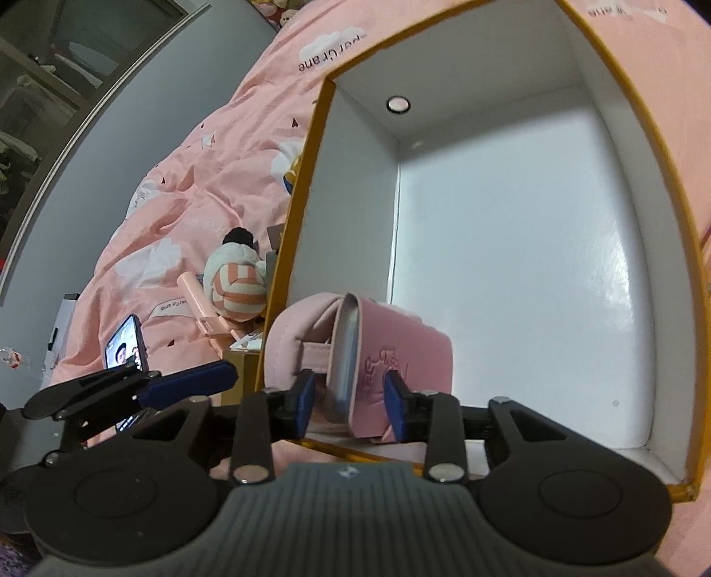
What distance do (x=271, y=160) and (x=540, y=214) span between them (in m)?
0.362

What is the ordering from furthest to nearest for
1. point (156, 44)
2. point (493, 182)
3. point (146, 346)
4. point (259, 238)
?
point (156, 44) > point (259, 238) > point (146, 346) > point (493, 182)

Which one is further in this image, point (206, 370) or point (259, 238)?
point (259, 238)

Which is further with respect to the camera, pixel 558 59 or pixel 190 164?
pixel 190 164

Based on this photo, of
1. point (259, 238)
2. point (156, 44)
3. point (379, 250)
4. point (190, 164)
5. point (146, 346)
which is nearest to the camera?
point (379, 250)

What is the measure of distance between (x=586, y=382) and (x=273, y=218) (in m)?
0.378

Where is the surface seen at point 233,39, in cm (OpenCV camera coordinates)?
(-70.5, -153.9, 146.0)

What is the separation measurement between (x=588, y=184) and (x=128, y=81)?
5.942ft

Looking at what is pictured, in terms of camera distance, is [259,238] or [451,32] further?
[259,238]

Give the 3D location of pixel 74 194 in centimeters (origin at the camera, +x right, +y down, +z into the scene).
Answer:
(-119.5, -43.4, 101.1)

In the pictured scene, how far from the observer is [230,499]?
1.80 inches

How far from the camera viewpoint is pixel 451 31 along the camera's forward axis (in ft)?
0.630

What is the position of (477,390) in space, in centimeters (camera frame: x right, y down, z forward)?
(8.7, 6.6, 21.1)

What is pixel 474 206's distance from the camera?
0.255 m

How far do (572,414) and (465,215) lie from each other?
0.575ft

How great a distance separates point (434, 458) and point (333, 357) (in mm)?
87

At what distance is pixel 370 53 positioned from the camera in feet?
0.746

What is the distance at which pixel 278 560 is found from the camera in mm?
34

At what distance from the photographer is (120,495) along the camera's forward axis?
0.130 ft

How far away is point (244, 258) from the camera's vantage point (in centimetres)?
34.9

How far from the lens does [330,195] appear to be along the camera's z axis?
246 millimetres

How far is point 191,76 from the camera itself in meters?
1.330

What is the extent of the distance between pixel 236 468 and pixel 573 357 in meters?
0.201
